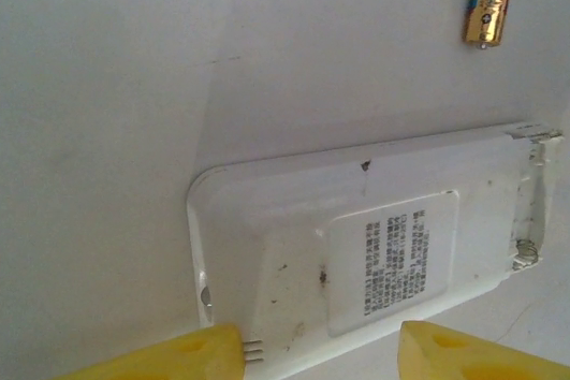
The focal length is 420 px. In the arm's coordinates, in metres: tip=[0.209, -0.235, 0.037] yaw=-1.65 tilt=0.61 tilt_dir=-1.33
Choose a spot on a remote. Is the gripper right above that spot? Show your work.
Remote: at (289, 239)
Where the gripper would land: (309, 334)
Error right in the picture ≈ -0.005 m
Error up in the picture ≈ 0.025 m
Picture right, in the arm's axes = (cos(yaw), sin(yaw)) = (cos(-1.65), sin(-1.65)) = (-0.079, -0.997)
Picture up, in the arm's axes = (-sin(yaw), cos(yaw)) = (0.997, -0.079)
Move = error right · picture right + error up · picture up = -0.005 · (-0.079, -0.997) + 0.025 · (0.997, -0.079) = (0.025, 0.003) m
Target = tip + move = (0.209, -0.235) + (0.025, 0.003) = (0.234, -0.232) m
Length of the move = √(0.025² + 0.003²) = 0.025 m
Lined up (within 0.02 m)? 0.025 ≥ 0.02, so no
